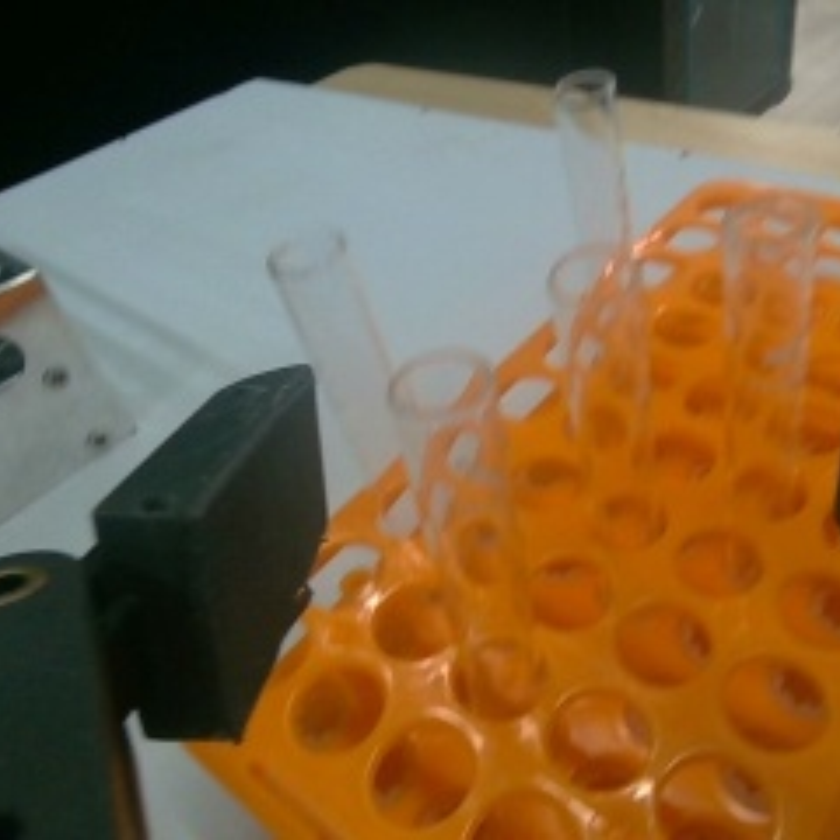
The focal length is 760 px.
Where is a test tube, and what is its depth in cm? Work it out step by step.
Position in the image: (761, 337)
Endpoints: (729, 355), (806, 355)
Span in the image = 806 - 729 = 77 px
Real span ≈ 1.3 cm
Distance from the camera = focal length * real span / span in the image = 760 * 1.3 / 77 = 12.8 cm
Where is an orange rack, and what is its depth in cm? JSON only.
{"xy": [733, 656], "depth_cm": 14.2}
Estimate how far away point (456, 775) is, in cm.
13.3
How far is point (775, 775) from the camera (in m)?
0.125
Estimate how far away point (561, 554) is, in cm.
16.5
